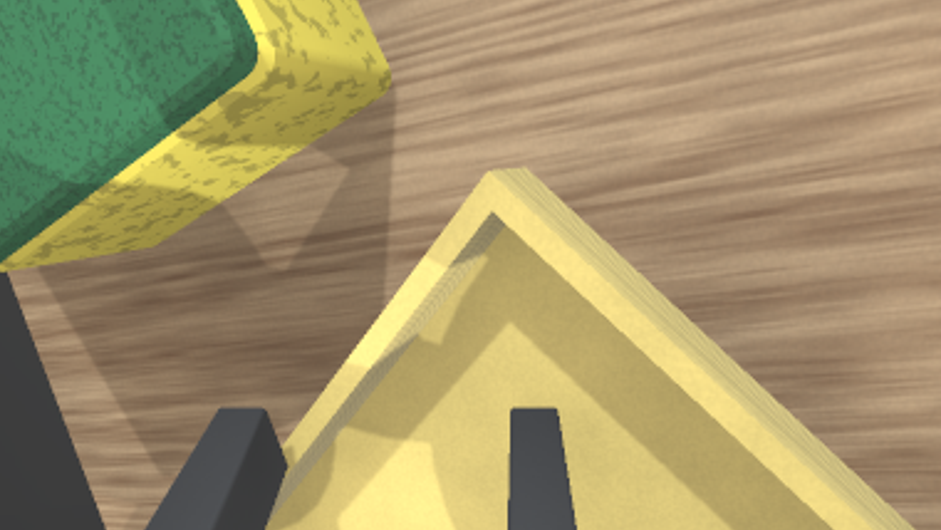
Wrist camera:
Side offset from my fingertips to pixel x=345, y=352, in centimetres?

1.3 centimetres left

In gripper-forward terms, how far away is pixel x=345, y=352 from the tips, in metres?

0.022 metres

